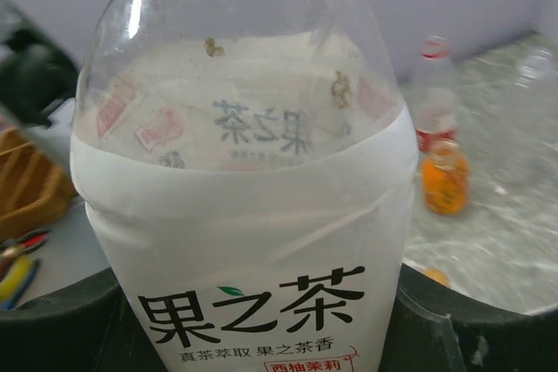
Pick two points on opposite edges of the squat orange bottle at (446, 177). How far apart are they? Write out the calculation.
Physical size ≈ 5.9 cm
Endpoints: (422, 177), (467, 177)
Size in the image = 467 - 422 = 45 px
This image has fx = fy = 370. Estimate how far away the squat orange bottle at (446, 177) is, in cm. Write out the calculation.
Depth = focal length · physical size / size in the image = 370 · 5.9 / 45 = 48.5 cm
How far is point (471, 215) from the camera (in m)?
0.552
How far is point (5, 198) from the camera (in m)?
0.880
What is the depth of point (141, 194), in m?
0.066
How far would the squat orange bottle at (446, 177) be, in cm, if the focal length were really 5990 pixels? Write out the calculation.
Depth = focal length · physical size / size in the image = 5990 · 5.9 / 45 = 785.4 cm
